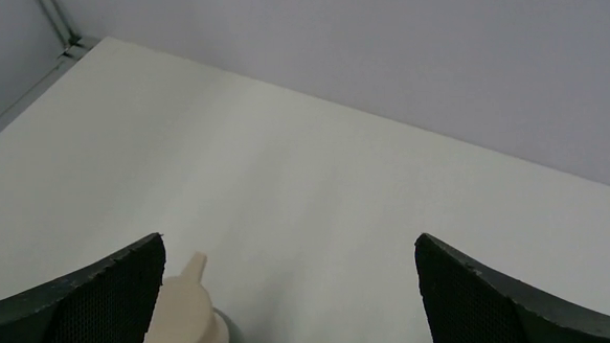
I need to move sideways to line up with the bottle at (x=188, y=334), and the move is 58 millimetres to the left.
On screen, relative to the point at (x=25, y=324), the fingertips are higher.
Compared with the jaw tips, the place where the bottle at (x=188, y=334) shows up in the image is lower.
